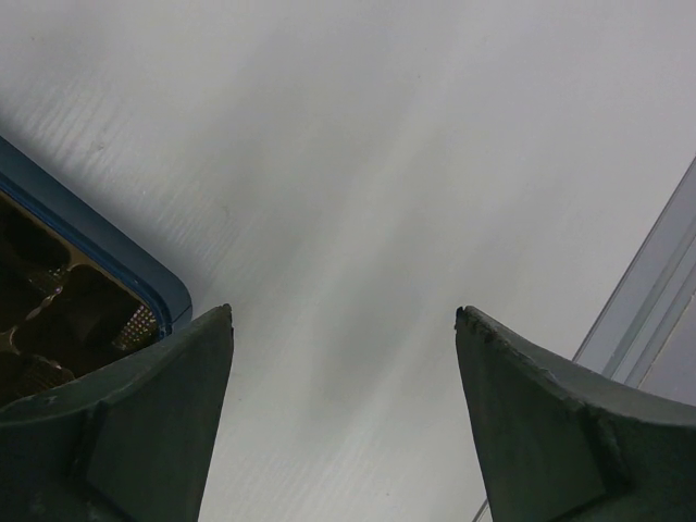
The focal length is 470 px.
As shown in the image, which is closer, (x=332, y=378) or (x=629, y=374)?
(x=332, y=378)

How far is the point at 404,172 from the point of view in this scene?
0.816ft

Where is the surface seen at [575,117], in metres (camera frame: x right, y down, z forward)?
(0.129, -0.081, 0.265)

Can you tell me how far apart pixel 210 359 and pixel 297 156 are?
14.0 cm

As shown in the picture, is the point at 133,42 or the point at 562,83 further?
the point at 562,83

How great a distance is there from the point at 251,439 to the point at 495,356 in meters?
0.17

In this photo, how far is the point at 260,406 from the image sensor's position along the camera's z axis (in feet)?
0.79

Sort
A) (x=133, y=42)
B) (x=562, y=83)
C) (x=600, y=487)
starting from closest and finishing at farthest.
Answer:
(x=600, y=487) → (x=133, y=42) → (x=562, y=83)

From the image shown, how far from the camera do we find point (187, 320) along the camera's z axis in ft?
0.70

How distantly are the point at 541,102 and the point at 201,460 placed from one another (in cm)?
24.6

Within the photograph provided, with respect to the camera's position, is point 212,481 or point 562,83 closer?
point 212,481

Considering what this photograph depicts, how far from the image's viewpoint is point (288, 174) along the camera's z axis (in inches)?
9.38

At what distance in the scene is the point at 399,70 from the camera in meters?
0.24

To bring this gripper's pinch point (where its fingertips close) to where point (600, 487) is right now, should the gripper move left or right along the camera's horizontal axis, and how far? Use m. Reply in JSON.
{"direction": "right", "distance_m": 0.036}

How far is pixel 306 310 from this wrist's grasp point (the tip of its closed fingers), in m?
0.10

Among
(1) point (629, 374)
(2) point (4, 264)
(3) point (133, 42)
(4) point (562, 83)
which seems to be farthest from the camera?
(1) point (629, 374)

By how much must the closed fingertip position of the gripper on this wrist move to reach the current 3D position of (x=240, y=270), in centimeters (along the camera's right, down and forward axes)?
(-5.2, -1.3, 8.7)

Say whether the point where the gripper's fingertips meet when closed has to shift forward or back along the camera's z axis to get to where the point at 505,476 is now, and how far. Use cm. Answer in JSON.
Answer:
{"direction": "back", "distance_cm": 4.8}

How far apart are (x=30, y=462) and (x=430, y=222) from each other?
0.22 meters

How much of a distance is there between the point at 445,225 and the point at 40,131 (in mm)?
203

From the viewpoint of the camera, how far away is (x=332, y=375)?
0.813ft

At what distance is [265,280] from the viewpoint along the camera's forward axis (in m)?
0.24

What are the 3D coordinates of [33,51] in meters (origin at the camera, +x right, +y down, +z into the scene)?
(-0.145, -0.096, 0.215)

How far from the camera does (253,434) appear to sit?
24.2 cm

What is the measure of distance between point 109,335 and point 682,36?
1.139ft

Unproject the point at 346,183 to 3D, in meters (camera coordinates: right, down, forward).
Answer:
(-0.001, -0.040, 0.244)

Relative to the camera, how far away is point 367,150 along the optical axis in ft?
0.80
